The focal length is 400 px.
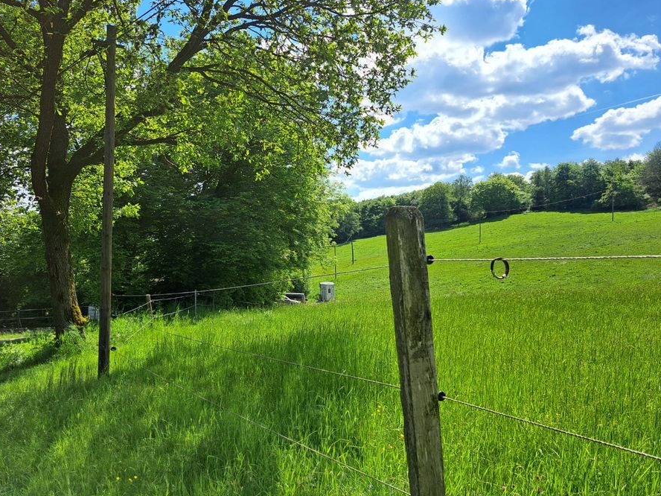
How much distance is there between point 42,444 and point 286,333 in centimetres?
358

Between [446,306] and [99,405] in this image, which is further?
[446,306]

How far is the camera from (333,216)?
23135mm

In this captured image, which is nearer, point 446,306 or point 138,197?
point 446,306

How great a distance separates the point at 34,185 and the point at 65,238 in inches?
57.9

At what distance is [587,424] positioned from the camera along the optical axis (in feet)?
9.54

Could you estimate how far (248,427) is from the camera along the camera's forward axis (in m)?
3.47

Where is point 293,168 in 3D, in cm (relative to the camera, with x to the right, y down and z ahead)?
(-168, -360, 1815)

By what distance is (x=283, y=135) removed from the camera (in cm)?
1232

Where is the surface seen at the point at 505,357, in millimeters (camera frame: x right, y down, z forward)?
(1976, 1246, 4550)

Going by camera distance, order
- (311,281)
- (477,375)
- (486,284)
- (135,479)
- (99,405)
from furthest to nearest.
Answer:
(311,281)
(486,284)
(99,405)
(477,375)
(135,479)

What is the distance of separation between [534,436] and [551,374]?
1.28m

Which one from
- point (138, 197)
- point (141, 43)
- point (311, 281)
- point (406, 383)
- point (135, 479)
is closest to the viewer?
point (406, 383)

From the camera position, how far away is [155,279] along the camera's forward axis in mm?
18055

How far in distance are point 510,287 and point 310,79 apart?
19581mm

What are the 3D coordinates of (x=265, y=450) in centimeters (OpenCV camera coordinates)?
(-51, 159, 310)

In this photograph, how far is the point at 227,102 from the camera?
11.4 metres

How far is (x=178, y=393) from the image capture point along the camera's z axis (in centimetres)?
472

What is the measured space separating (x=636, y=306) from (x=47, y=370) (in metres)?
11.6

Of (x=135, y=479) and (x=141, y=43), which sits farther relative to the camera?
(x=141, y=43)

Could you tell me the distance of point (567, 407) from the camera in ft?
10.4

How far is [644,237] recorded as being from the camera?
36946 millimetres

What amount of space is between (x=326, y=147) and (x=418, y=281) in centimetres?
971
